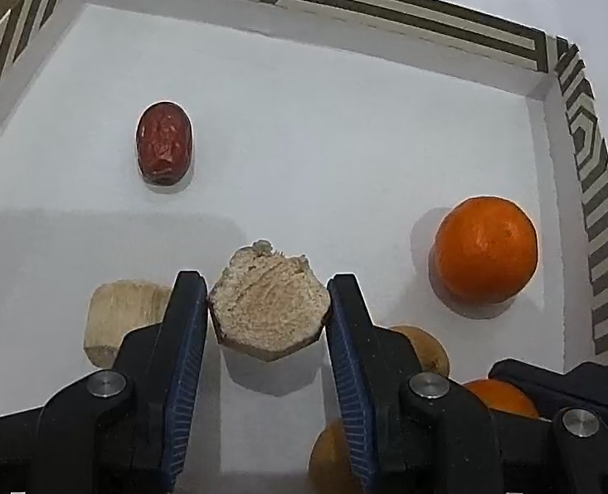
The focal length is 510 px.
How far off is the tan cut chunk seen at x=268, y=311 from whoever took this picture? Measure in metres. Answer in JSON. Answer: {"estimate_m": 0.116}
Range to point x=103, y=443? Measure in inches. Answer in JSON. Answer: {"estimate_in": 2.8}
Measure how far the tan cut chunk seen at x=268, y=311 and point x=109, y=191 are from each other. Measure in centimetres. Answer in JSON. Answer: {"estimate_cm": 8.4}
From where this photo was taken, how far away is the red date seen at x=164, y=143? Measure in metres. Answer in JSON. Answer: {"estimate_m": 0.160}
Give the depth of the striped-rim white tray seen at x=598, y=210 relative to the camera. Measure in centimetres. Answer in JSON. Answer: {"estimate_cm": 15.7}
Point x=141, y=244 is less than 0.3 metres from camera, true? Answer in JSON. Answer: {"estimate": true}
